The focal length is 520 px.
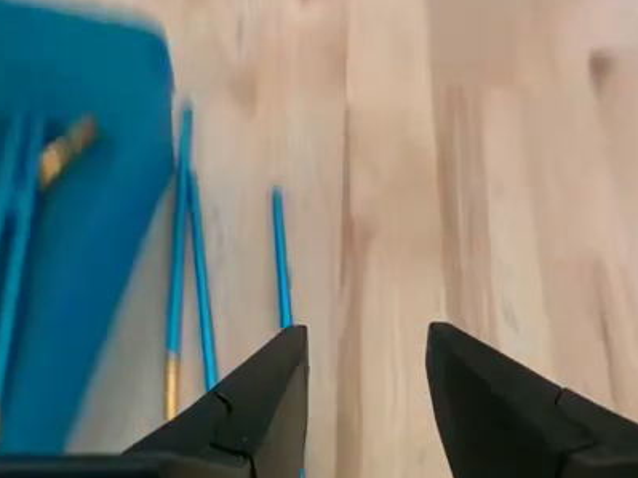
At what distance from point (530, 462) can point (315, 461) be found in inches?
5.92

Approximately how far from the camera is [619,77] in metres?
0.297

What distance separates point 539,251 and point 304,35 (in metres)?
0.170

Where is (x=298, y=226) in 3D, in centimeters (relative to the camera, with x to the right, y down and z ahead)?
(-1.0, -0.6, 24.1)

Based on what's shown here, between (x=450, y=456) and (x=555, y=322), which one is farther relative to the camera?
(x=555, y=322)

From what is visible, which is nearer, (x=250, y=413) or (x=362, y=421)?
(x=250, y=413)

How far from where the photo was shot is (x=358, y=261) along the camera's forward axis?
0.236 meters

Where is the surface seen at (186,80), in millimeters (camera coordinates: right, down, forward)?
(-69, -82, 271)

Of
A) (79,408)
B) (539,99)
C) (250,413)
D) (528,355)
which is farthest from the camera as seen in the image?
(539,99)

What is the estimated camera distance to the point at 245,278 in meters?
0.228

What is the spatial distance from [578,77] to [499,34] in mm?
51

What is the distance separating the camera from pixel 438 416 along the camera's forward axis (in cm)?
9.6

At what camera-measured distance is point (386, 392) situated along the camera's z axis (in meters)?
0.213

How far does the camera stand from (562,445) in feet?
0.192

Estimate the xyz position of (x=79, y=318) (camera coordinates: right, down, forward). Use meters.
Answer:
(-0.100, 0.033, 0.214)

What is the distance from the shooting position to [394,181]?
0.255 metres

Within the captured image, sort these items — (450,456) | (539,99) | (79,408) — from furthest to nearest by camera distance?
(539,99) → (79,408) → (450,456)

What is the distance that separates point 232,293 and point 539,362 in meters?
0.137

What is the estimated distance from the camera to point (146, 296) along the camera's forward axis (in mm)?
222

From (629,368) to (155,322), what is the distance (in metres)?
0.206

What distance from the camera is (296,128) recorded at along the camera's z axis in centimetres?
26.4

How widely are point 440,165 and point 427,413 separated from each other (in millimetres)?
121

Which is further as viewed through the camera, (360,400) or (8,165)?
(8,165)
